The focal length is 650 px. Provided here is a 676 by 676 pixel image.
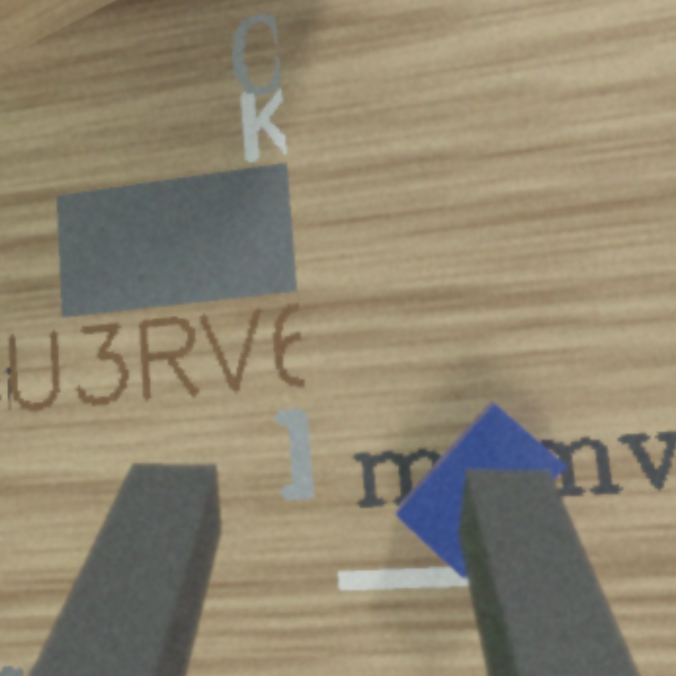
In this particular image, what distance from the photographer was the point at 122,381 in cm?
17.8

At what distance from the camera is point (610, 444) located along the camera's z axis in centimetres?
15.4

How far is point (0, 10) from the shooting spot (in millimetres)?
172

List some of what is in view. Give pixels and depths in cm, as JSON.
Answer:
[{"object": "block", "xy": [444, 483], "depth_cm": 14.7}]

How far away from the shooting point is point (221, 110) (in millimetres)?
176

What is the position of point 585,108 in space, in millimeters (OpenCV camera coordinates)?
(62, -57, 159)

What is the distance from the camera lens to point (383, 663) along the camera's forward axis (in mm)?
161

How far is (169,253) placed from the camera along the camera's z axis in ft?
0.581

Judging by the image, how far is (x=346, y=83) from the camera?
170 mm

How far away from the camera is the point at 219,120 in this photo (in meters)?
0.176
